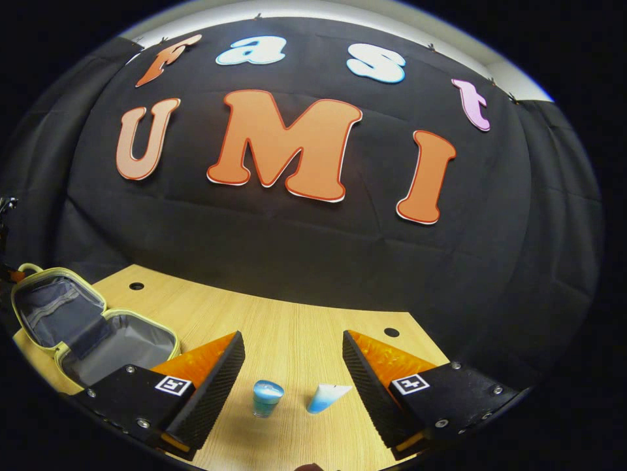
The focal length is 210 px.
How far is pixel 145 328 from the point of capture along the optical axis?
274 mm

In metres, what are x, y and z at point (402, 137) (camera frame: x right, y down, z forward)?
(0.236, -0.284, 0.450)

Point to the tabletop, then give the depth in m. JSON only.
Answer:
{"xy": [289, 327], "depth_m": 0.485}

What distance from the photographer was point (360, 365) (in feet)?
0.316

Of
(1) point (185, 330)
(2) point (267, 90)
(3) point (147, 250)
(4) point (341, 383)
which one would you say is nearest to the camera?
(4) point (341, 383)

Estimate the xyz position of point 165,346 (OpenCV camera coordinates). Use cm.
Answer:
(-27.4, 24.0, 26.7)

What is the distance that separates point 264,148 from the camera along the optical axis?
0.445 meters

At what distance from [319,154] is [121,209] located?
64.6cm

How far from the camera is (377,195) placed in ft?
1.624

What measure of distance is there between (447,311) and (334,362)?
1.725 ft

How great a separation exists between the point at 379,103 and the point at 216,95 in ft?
1.413

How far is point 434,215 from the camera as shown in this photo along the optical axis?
51.5 cm

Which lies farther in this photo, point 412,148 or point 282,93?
point 412,148

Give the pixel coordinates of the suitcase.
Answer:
[93, 327]

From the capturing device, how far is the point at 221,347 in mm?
109

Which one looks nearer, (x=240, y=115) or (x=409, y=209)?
(x=240, y=115)

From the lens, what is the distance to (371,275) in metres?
0.573

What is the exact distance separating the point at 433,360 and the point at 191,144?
911 millimetres

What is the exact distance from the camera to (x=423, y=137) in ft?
1.472
